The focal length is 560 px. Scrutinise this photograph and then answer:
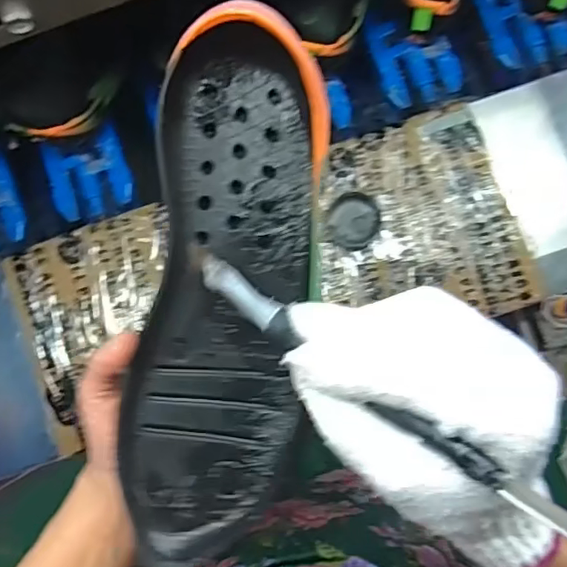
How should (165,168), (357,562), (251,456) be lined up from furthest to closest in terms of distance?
(357,562), (251,456), (165,168)

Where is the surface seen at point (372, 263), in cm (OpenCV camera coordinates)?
(10.1, -2.3, 63.7)

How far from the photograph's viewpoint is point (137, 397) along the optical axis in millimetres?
295

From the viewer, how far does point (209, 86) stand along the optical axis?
278mm

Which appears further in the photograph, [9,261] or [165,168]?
[9,261]

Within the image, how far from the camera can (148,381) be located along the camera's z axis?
0.30 metres

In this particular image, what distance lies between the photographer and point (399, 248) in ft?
2.09

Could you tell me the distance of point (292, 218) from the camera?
288mm

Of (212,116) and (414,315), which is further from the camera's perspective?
(212,116)

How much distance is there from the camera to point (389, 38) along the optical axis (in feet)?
2.28

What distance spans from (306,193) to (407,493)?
14.8cm

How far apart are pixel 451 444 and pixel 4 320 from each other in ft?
2.44

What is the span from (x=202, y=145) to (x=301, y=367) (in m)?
0.13

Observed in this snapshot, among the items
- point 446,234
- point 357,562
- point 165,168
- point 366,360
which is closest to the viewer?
point 366,360

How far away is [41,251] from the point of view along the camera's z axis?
65.2cm

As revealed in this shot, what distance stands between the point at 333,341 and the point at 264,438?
90mm

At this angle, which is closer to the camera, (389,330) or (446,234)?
(389,330)

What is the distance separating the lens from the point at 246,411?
11.98 inches

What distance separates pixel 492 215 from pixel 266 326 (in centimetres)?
45.7

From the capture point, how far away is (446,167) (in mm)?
646

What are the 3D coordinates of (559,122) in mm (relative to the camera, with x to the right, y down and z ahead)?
(655, -381, 1351)

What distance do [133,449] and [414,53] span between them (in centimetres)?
58.3

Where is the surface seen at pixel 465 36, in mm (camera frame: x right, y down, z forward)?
(286, -388, 894)
